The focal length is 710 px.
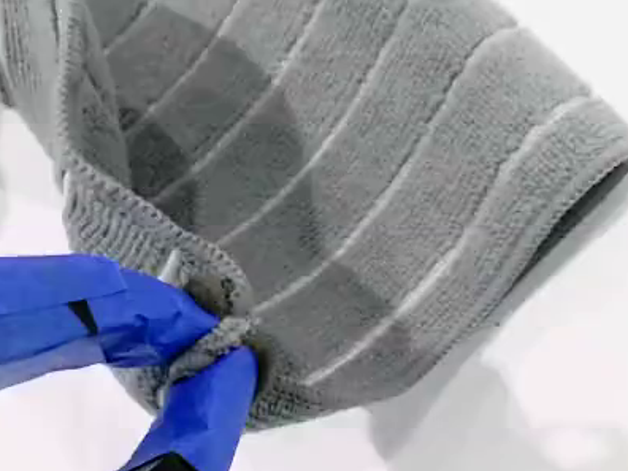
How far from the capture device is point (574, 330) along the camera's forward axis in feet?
0.62

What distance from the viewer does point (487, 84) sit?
18.9 cm

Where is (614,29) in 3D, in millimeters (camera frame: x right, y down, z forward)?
(73, -50, 179)

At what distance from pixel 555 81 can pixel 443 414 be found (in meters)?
0.10

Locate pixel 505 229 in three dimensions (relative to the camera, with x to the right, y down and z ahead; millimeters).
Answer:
(49, -2, 184)

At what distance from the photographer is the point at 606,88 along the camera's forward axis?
18.1 cm

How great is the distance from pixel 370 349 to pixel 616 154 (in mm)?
79

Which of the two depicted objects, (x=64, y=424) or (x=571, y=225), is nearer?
(x=571, y=225)

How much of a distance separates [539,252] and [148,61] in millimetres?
143

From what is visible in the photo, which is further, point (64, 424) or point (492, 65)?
point (64, 424)

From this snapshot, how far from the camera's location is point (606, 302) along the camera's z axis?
0.605 ft

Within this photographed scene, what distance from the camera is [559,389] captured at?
192mm

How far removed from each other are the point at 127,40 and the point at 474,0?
0.12 metres

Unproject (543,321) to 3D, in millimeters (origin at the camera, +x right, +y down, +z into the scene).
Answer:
(62, 23, 193)

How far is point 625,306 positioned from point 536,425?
41 mm

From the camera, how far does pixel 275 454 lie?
0.779 ft

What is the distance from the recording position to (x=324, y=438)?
227 millimetres

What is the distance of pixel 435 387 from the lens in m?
0.21

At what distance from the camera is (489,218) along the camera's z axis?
0.18 meters
